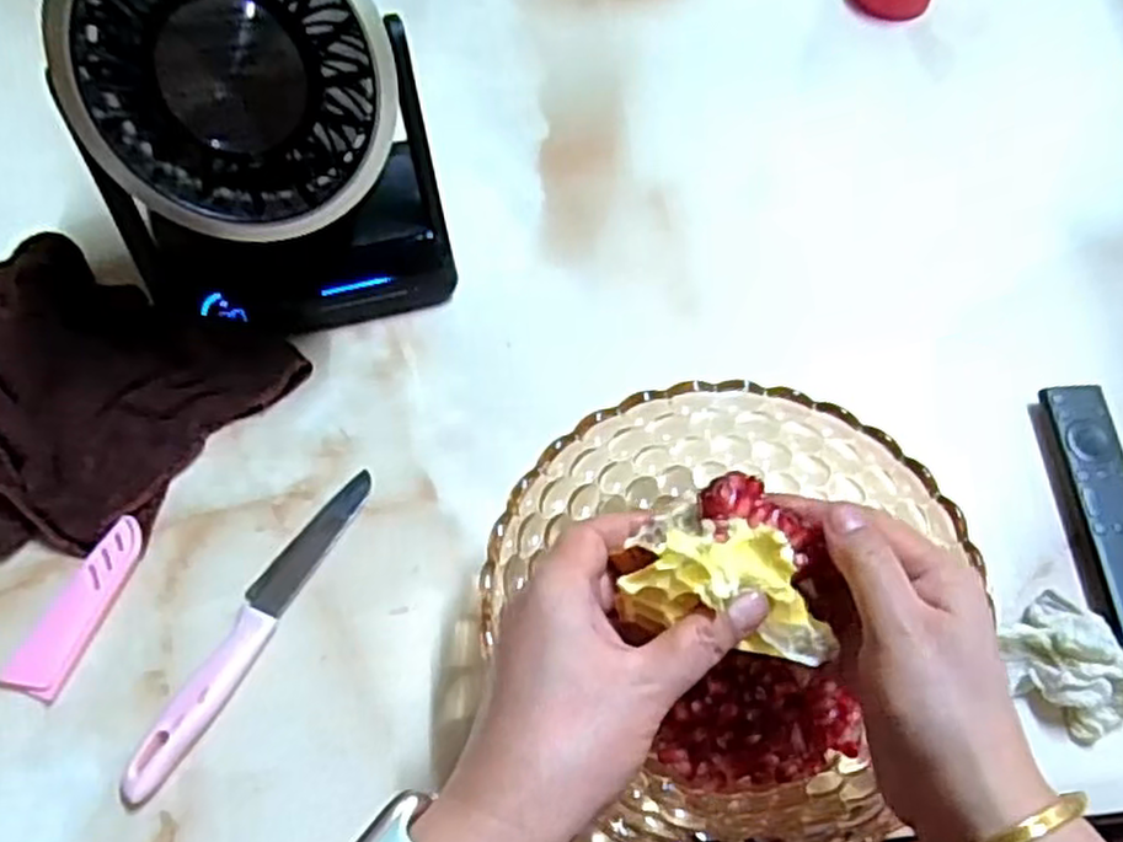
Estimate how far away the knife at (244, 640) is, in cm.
46.2
